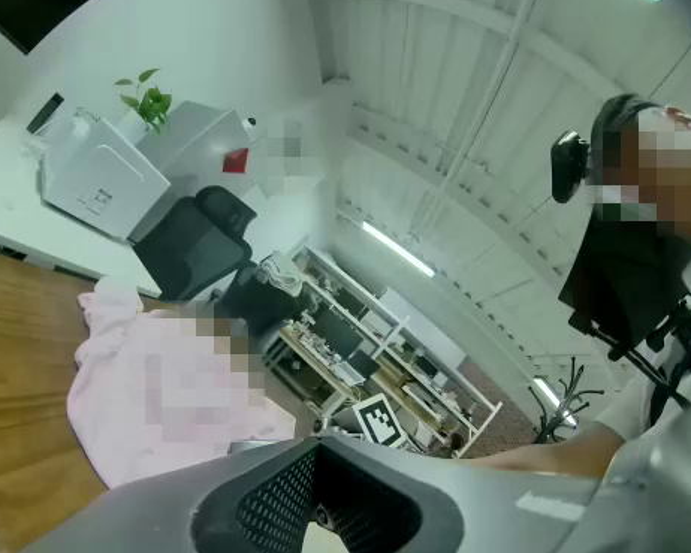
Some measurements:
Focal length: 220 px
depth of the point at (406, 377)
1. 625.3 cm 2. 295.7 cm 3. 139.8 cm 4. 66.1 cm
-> 2.
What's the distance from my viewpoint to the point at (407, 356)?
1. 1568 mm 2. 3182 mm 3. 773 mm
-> 2.
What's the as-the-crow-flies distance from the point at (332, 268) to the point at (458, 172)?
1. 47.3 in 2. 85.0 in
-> 2.
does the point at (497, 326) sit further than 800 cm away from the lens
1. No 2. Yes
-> 1.
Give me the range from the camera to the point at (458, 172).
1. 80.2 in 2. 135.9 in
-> 1.
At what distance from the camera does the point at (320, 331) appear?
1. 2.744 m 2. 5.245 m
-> 1.
